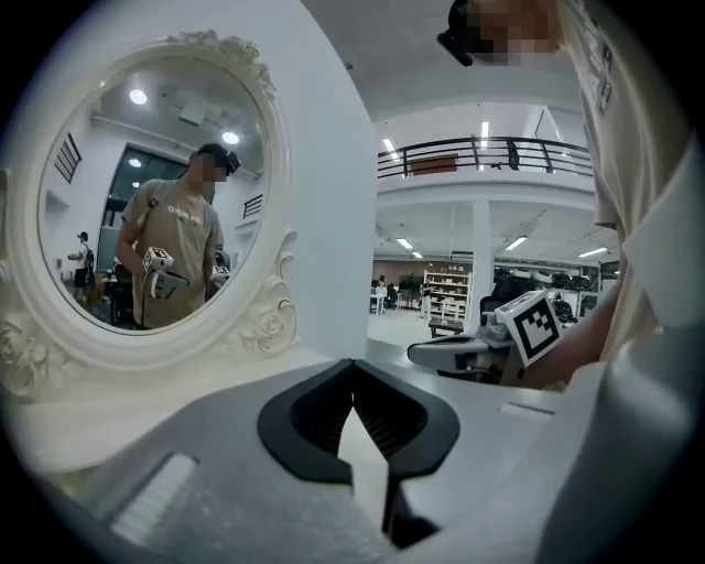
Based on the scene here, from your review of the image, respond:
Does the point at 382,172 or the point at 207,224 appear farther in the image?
the point at 382,172

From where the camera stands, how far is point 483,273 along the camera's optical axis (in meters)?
2.194

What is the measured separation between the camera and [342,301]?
0.699 meters

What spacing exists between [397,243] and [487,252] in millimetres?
2550

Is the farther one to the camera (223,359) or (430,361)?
(223,359)

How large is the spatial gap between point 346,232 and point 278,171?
1.263 ft

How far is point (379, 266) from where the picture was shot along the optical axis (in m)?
5.130

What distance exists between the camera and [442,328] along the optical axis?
3.158 metres

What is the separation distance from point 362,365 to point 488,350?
0.170m

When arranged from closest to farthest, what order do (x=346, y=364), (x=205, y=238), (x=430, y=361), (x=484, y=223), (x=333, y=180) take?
1. (x=346, y=364)
2. (x=430, y=361)
3. (x=205, y=238)
4. (x=333, y=180)
5. (x=484, y=223)

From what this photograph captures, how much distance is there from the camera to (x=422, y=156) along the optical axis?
2.830m

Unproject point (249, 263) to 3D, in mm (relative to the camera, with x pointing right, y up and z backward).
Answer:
(-217, 35, -321)

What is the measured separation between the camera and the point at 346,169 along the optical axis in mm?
646

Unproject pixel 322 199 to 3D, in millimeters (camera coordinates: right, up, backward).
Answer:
(-100, 272, -527)

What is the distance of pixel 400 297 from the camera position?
5005 millimetres

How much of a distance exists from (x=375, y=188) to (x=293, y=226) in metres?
0.746

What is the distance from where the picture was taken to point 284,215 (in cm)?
37.1

